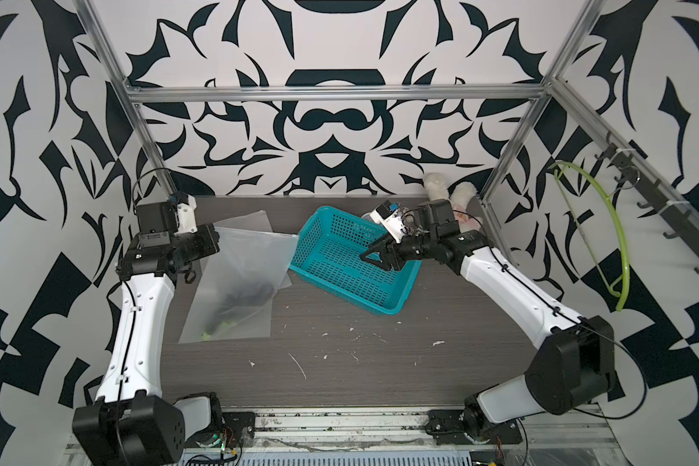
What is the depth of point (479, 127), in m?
1.057
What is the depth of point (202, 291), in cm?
80.2
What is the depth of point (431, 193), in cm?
111.6
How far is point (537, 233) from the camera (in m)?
0.993
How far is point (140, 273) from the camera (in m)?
0.500
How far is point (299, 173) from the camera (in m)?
1.176
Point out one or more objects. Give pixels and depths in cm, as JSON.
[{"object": "green tube hoop", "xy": [565, 164], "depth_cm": 84.7}]
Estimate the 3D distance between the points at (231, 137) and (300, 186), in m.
0.304
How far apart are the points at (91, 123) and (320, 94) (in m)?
0.596
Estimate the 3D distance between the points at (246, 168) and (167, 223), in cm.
61.7
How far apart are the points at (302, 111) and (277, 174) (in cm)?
26.1
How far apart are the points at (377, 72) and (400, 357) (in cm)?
77.8
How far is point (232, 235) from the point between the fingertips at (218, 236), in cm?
3.2
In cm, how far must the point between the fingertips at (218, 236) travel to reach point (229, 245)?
4.8
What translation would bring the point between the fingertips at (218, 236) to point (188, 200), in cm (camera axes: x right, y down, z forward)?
-4.1, -7.8, -7.9
